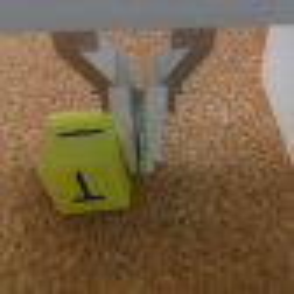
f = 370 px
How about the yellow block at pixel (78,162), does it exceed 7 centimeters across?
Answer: no
